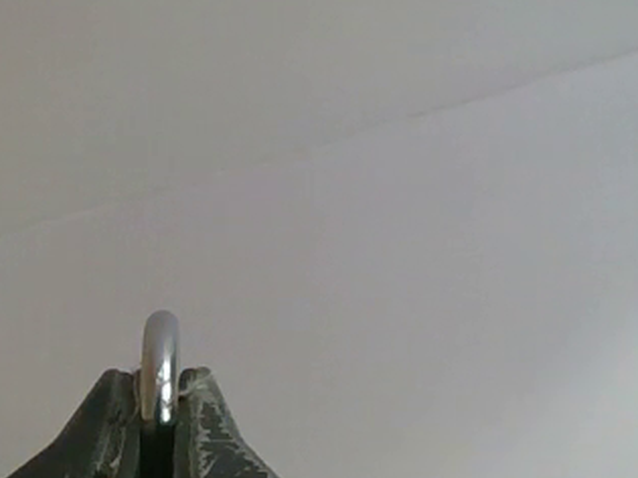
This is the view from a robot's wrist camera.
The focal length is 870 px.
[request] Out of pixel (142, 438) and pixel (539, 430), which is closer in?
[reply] pixel (142, 438)
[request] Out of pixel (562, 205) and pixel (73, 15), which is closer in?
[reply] pixel (73, 15)
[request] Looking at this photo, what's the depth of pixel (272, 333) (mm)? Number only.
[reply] 821
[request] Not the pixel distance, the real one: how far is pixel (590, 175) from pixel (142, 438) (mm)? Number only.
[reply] 797
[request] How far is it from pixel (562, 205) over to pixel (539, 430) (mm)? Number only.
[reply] 210
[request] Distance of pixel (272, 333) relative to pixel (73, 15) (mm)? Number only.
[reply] 368
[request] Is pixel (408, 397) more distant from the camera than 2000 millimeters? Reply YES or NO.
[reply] NO
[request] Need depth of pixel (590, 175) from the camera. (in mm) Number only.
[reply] 853
